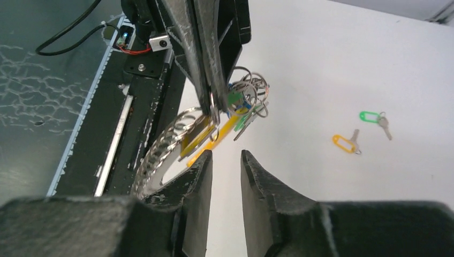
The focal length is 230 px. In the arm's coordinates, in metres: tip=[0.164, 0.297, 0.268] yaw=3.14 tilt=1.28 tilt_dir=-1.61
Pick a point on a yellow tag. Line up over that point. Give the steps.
Yellow tag: pixel (341, 141)
Going straight down, the gripper lands at: (210, 196)
Gap right in the image ≈ 0.260 m
Gap up in the image ≈ 0.108 m
Image right, in the arm's axes = (cos(yaw), sin(yaw)) = (cos(3.14), sin(3.14)) = (-1.000, 0.002)
Image up, in the arm's axes = (-sin(yaw), cos(yaw)) = (-0.002, -1.000)
Move = gap right × image right + gap up × image up = 0.260 × (-1.000, 0.002) + 0.108 × (-0.002, -1.000) = (-0.260, -0.107) m
Target = tip + move = (0.164, 0.297) + (-0.260, -0.107) = (-0.096, 0.190) m
Length of the move = √((-0.260)² + (-0.107)²) = 0.281 m
Lined up already (within 0.02 m)? 0.281 ≥ 0.02, so no
